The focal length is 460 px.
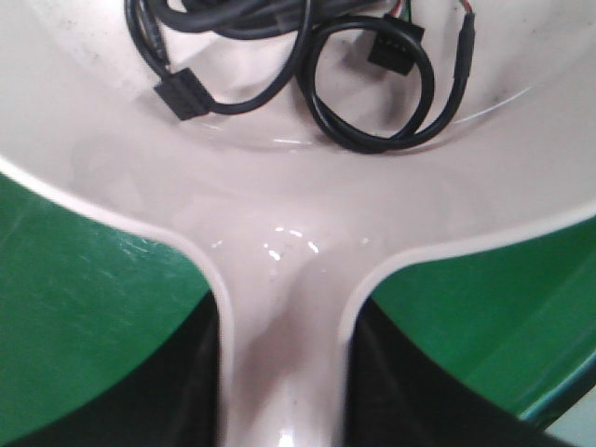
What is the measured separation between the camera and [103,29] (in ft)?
0.495

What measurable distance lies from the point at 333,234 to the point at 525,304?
11.4cm

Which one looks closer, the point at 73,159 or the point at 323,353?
the point at 323,353

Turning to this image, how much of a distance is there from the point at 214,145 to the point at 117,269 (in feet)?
0.261

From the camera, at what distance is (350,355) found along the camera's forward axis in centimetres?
8.6

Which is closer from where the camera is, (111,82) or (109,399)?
(109,399)

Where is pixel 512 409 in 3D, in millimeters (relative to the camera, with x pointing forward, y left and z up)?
(203, -100, -90)

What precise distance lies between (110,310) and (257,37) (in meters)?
0.134

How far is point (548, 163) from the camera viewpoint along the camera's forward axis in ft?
0.350

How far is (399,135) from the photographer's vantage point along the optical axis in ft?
0.477

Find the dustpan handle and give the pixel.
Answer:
(280, 354)

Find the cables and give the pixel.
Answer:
[372, 93]

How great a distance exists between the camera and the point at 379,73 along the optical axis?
0.499ft

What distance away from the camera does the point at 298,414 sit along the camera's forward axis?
92 millimetres

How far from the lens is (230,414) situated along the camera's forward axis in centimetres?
6.5

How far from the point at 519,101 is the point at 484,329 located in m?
0.095

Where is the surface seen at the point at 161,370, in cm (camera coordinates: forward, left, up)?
(7.6, 2.0, -2.7)

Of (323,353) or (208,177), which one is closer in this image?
(323,353)

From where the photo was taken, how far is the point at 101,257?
0.195m
